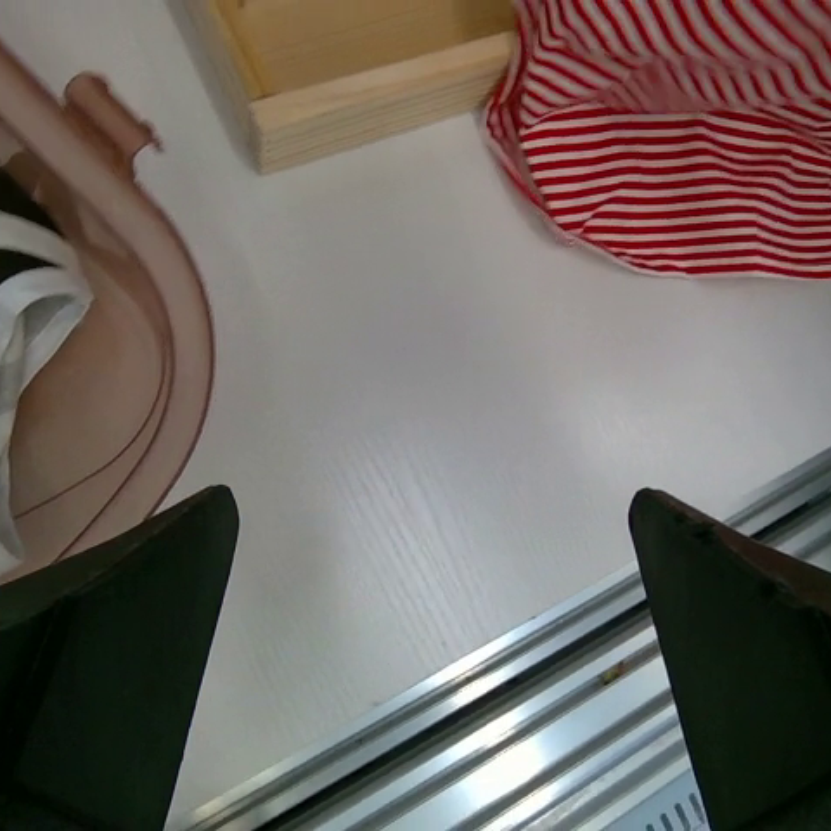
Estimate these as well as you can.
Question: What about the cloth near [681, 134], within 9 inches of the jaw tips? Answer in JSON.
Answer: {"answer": false}

